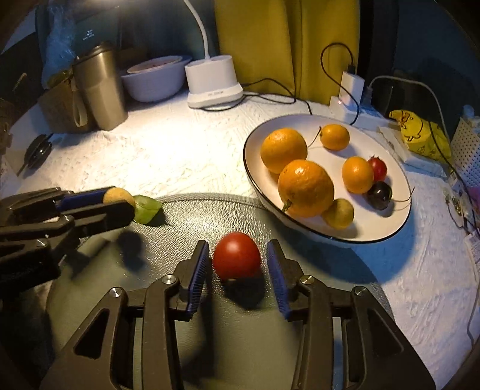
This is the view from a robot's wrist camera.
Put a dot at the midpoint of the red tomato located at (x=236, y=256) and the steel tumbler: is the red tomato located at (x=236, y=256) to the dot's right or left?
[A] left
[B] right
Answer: [B]
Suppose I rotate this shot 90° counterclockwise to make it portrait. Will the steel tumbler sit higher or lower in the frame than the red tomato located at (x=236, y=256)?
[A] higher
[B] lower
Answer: [B]
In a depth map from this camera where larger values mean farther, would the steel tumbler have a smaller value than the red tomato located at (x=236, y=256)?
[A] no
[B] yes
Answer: [A]
